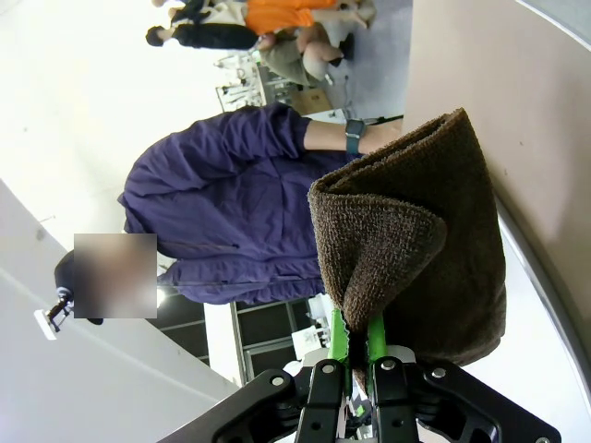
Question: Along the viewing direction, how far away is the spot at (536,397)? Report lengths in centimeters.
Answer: 22 centimeters

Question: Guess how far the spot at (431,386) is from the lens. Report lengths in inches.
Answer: 3 inches

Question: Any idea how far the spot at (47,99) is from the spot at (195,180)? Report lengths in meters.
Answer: 3.31 meters

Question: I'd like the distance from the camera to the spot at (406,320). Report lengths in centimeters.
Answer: 13 centimeters

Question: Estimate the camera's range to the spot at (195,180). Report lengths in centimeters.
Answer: 71 centimeters

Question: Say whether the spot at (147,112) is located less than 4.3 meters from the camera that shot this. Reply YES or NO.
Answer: YES

